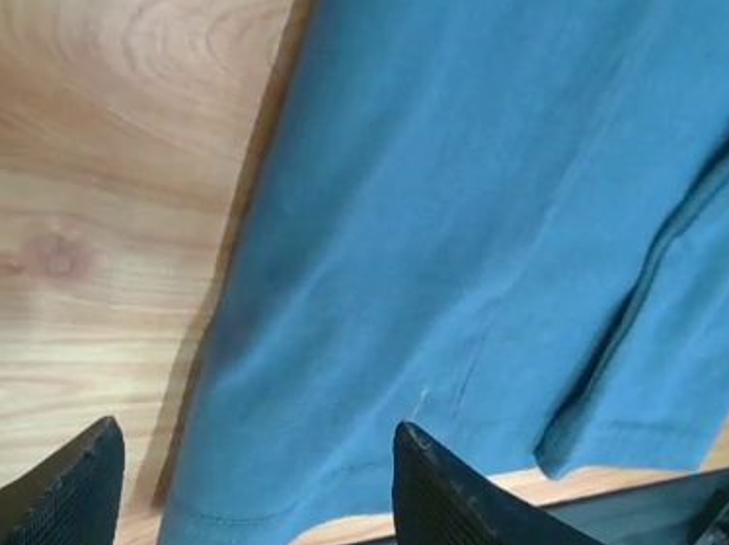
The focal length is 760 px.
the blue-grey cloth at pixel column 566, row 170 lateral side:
right
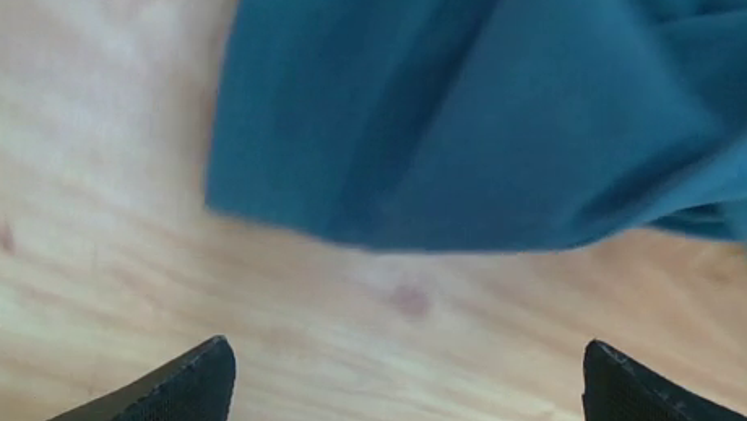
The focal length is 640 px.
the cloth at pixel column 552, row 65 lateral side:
right
